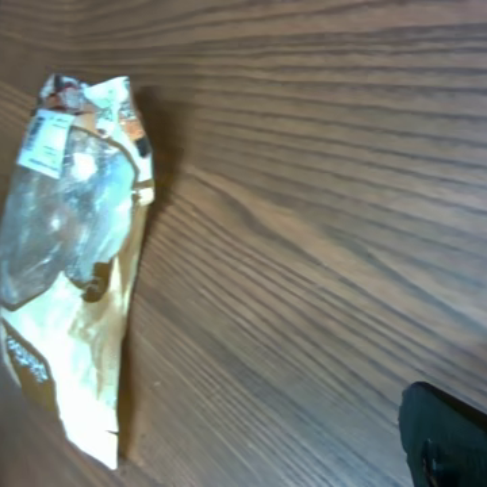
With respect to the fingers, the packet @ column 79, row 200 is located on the left.
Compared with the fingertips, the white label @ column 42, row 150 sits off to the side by 9.5cm to the left.
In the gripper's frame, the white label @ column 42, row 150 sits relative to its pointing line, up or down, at 0.8cm up.
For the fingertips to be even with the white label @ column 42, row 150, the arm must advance 20.2cm.
